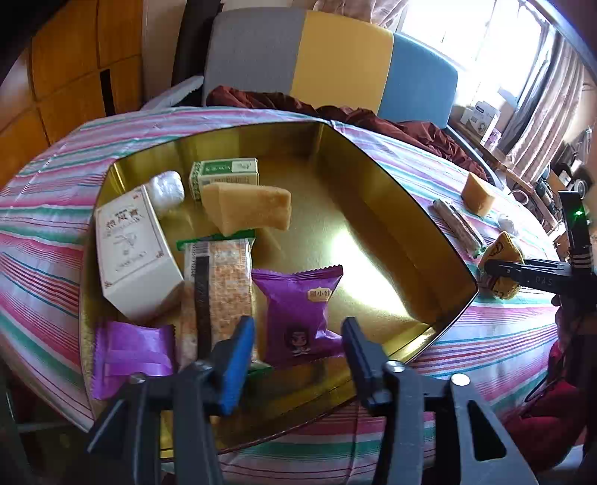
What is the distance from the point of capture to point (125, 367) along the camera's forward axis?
9.1 centimetres

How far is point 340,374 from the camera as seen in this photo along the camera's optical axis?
0.149 metres

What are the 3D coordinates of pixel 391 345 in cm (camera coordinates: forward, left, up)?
(16.7, -7.8, -6.9)

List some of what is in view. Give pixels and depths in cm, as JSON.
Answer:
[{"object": "cracker pack", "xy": [220, 280], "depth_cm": 14.4}, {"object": "gold tin", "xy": [392, 239], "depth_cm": 23.2}, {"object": "purple snack packet", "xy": [299, 310], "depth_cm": 12.0}]

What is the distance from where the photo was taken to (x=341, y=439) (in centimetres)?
12.0

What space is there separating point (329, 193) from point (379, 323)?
0.518 feet

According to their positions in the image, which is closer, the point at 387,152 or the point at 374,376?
the point at 374,376

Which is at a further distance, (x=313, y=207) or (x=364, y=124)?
(x=364, y=124)

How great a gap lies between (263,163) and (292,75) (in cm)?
74.8

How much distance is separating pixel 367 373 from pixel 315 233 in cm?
16.4

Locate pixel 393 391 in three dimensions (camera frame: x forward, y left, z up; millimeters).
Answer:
(64, -33, -44)

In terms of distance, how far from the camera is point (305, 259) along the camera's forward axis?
203mm

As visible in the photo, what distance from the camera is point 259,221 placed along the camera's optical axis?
174 mm

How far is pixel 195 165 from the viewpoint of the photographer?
21.4 centimetres

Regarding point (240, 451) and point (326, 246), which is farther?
point (326, 246)

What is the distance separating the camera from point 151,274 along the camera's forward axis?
4.64 inches

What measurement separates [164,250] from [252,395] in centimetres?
10.9

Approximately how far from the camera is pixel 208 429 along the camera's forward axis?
0.161ft
